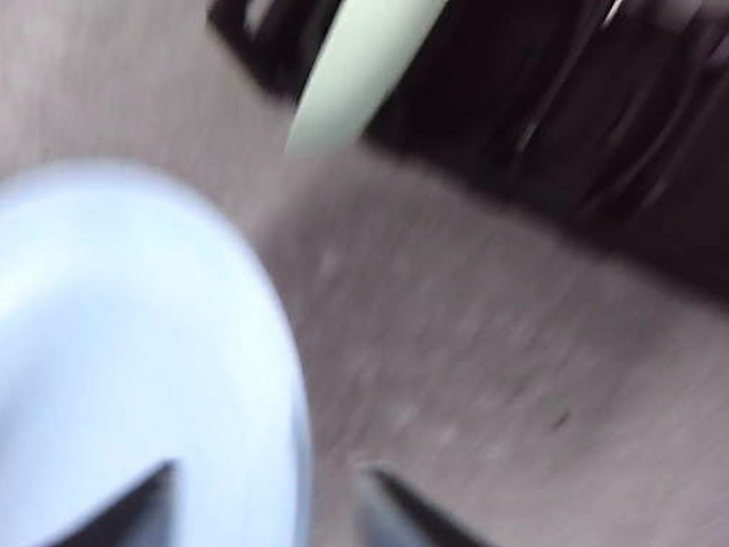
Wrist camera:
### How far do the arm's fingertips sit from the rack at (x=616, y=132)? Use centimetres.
Approximately 27.7 cm.

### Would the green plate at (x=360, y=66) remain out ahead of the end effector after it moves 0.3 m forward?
No.

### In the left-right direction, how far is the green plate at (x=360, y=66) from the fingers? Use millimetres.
Right: 29 mm.

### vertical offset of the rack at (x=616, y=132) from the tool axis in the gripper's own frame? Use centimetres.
Up: 5.4 cm.

